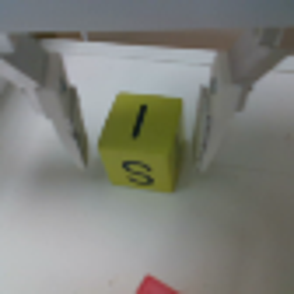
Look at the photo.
- Calling sorted(objects, key=lambda o: o.y) on pixel coordinates with y pointing down, which is first, the yellow block at pixel [141, 141] or the small red block at pixel [152, 285]?
= the yellow block
- Scanning the photo bottom row first and moving up, which gets encountered earlier, the yellow block at pixel [141, 141] or the small red block at pixel [152, 285]?
= the small red block
